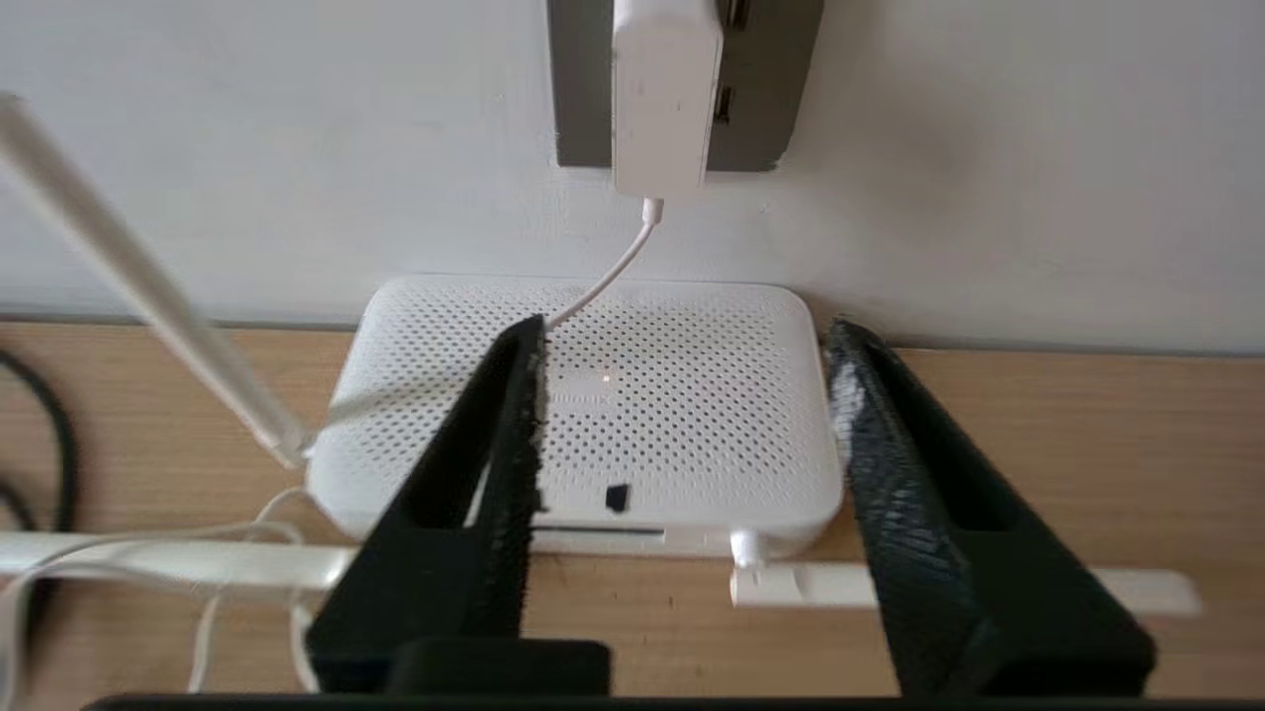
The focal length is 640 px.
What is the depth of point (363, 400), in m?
0.276
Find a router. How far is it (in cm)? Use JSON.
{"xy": [682, 394], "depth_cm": 28.1}
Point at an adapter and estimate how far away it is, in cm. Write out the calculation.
Pixel: (660, 93)
Edge pixels: (611, 100), (716, 100)
Apparent span = 716 - 611 = 105 px
Real span ~ 3.0 cm
Depth = focal length * real span / apparent span = 640 * 3.0 / 105 = 18.3 cm
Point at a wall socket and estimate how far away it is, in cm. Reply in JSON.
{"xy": [765, 89], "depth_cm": 22.5}
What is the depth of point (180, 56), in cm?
23.2
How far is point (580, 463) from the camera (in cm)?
26.2
